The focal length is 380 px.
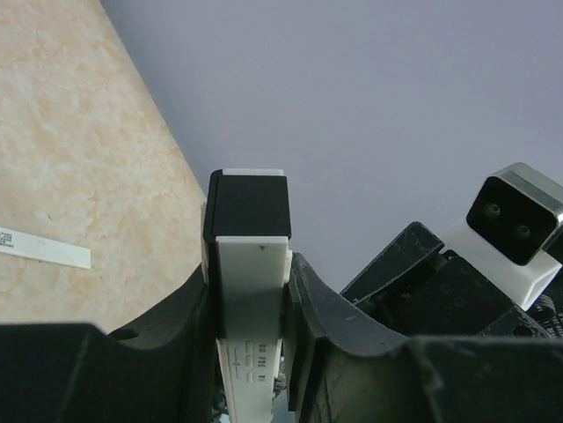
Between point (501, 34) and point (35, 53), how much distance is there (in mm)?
748

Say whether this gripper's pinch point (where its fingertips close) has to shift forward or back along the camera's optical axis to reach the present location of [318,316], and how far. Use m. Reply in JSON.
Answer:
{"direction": "back", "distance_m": 0.055}

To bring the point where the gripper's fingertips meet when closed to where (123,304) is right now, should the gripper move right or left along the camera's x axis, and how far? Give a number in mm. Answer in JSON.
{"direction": "left", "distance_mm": 208}

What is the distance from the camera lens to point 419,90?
2.370 feet

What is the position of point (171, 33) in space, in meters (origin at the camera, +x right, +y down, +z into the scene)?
(-0.231, -0.374, 0.780)

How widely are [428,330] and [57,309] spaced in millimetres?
397

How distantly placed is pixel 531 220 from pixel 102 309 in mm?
467

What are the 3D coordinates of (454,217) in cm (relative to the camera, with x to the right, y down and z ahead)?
(34.7, 1.2, 78.9)

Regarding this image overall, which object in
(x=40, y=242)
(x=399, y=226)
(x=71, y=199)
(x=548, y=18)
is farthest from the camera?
(x=399, y=226)

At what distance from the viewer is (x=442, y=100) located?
71.9cm

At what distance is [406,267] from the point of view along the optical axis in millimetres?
220

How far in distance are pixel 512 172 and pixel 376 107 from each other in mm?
564

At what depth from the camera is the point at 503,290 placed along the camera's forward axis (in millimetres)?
221

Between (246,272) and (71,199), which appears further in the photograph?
(71,199)

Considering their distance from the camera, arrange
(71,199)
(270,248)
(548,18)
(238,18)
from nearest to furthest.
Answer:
(270,248) → (71,199) → (548,18) → (238,18)

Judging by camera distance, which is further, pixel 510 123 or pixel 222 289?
pixel 510 123

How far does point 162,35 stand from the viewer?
2.574 ft

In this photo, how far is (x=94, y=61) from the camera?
644mm

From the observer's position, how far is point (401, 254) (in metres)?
0.224

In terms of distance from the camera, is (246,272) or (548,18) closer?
(246,272)

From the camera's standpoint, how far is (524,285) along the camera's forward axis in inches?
8.51

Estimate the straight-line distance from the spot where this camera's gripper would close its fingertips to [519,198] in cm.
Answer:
14.9

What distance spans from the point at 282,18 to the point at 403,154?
35.2 cm

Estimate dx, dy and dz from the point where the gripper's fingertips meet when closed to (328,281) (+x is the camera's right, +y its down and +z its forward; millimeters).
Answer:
(118, 145, 753)

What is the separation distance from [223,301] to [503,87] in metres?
0.747

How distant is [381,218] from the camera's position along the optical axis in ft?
2.695

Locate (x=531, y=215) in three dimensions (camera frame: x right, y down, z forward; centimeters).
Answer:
(12.9, 0.2, 20.4)
